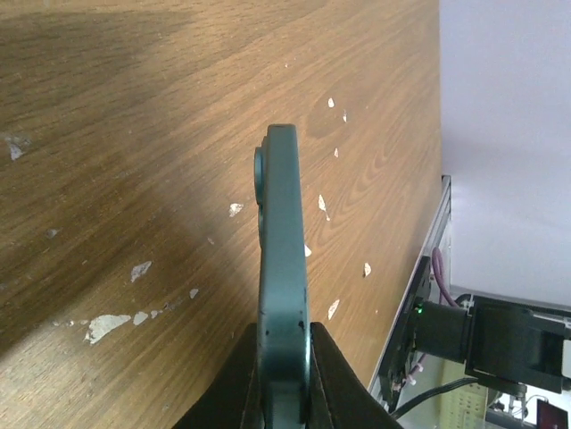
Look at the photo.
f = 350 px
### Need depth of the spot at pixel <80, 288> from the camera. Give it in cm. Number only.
10

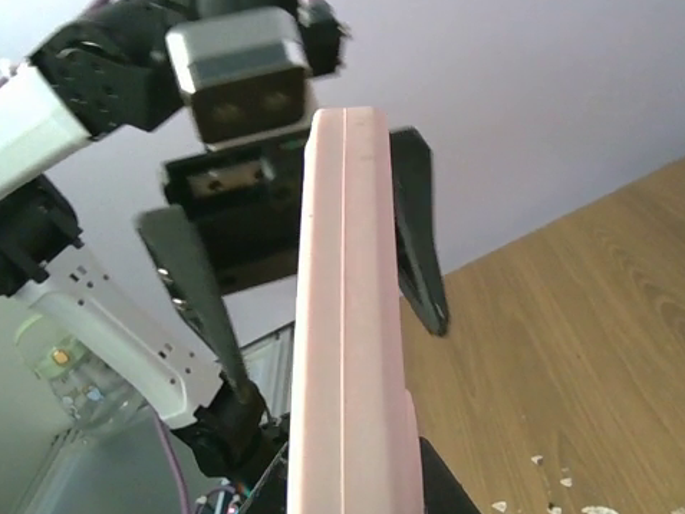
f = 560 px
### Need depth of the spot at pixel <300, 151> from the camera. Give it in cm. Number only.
24

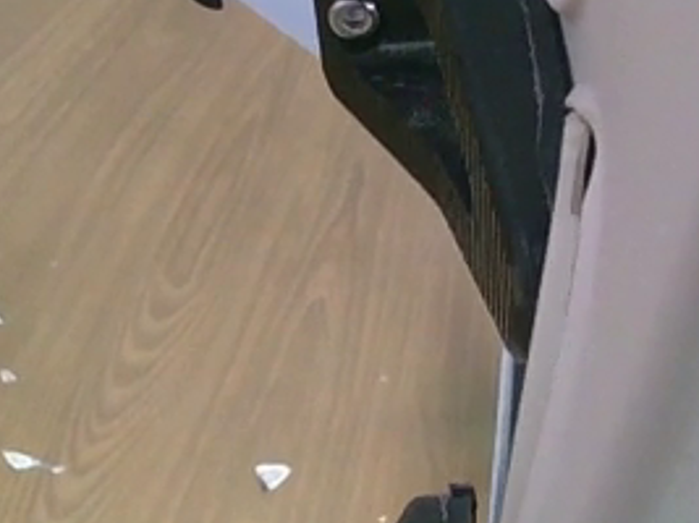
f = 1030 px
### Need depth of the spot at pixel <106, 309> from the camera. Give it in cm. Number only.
48

